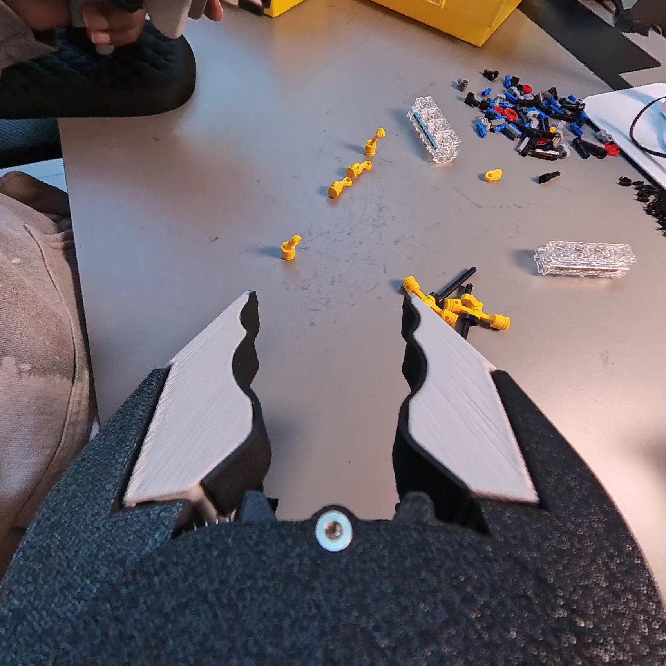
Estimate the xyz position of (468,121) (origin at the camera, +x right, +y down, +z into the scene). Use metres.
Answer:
(0.139, -0.215, 0.318)

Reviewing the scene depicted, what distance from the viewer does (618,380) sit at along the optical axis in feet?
0.704

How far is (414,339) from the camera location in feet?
0.344

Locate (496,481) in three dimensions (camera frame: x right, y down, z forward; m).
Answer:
(0.033, 0.030, 0.063)

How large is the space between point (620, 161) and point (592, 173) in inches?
1.68

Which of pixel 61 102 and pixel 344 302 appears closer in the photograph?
pixel 344 302

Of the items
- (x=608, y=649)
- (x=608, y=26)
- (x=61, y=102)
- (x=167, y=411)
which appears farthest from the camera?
(x=608, y=26)

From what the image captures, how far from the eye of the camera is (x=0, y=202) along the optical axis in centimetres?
21.6

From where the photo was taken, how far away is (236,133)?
28.0cm

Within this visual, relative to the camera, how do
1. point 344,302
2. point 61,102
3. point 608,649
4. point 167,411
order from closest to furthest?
1. point 608,649
2. point 167,411
3. point 344,302
4. point 61,102

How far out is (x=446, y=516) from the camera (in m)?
0.068

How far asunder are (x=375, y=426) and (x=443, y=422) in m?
0.118

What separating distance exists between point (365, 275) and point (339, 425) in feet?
0.355

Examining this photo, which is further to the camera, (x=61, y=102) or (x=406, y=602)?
(x=61, y=102)

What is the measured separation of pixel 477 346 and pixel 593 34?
0.525 meters

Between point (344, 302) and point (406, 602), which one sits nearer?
point (406, 602)

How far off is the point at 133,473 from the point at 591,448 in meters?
0.242

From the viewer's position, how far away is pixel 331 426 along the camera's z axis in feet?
0.612

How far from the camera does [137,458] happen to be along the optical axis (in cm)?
6.8

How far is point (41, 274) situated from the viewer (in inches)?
7.31

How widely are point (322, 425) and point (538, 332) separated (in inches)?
6.57

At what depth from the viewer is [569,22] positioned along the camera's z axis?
0.427 metres

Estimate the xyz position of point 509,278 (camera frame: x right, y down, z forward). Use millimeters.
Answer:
(137, -42, 242)
